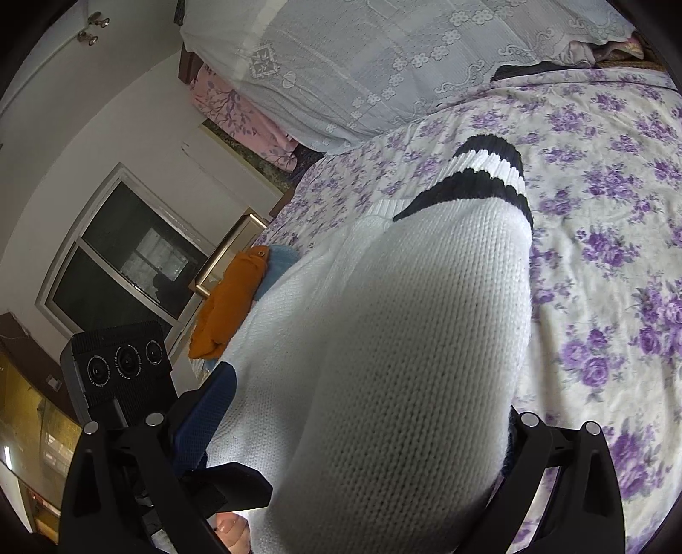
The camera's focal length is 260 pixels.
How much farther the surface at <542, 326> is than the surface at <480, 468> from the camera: 9.9 centimetres.
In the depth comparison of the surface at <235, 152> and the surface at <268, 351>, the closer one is the surface at <268, 351>.
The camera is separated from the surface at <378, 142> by 69.1 centimetres.
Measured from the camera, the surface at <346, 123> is 80.9 centimetres away.
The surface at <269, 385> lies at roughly 11.6 centimetres from the camera.
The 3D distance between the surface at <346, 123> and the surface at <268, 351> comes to 92.7 centimetres.
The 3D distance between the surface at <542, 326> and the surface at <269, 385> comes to 18.1 centimetres.
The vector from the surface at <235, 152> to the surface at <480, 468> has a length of 189.0 centimetres.
